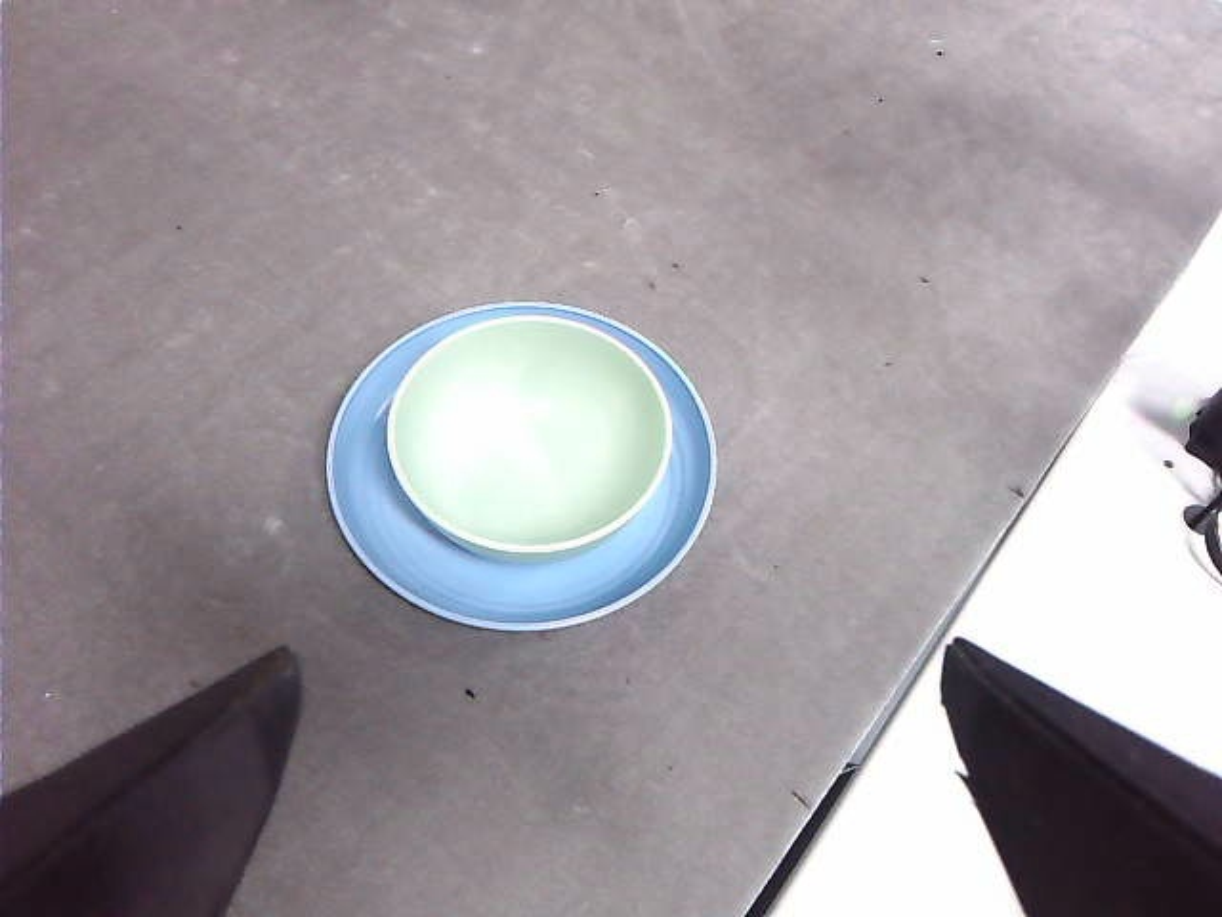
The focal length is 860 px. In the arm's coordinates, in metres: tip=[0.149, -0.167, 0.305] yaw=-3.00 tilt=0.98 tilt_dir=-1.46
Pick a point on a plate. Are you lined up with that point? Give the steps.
Plate: at (682, 514)
Where the gripper would land if it went straight down: below the picture
Offset right in the picture ~ 0.041 m
Offset up in the picture ~ 0.193 m
Picture right, in the arm's axes = (cos(yaw), sin(yaw)) = (cos(-3.00), sin(-3.00)) = (-0.990, -0.141)
Picture up, in the arm's axes = (-sin(yaw), cos(yaw)) = (0.141, -0.990)
Move = offset right * picture right + offset up * picture up = 0.041 * (-0.990, -0.141) + 0.193 * (0.141, -0.990) = (-0.013, -0.197) m
Goal = tip + move = (0.149, -0.167) + (-0.013, -0.197) = (0.136, -0.364) m
Distance to move = sqrt((-0.013)**2 + (-0.197)**2) = 0.197 m
Lined up (within 0.02 m)? 0.197 >= 0.02, so no
